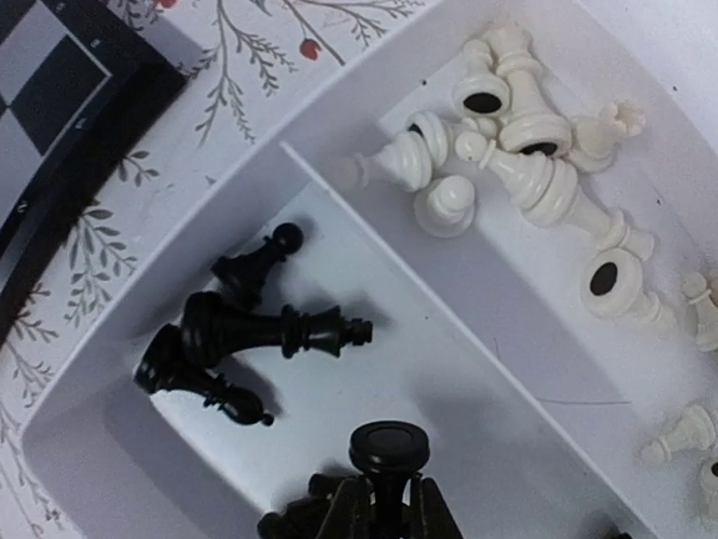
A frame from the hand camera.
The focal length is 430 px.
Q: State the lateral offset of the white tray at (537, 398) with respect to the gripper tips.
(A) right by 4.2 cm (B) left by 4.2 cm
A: A
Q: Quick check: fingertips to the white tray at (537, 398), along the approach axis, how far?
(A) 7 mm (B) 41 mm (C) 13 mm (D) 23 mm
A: D
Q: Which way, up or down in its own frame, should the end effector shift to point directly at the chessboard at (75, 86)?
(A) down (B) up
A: B
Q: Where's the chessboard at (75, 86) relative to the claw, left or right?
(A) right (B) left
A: B
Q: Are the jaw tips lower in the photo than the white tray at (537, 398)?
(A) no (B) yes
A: B
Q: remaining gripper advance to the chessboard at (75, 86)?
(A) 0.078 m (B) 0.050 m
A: B
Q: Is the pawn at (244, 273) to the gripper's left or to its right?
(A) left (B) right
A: A
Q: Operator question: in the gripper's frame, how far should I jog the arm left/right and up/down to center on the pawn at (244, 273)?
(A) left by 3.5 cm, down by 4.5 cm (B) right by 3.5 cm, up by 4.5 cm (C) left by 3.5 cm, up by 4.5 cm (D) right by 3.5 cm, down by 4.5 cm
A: C
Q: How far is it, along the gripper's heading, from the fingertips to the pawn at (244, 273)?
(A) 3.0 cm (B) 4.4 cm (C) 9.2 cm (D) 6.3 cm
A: A
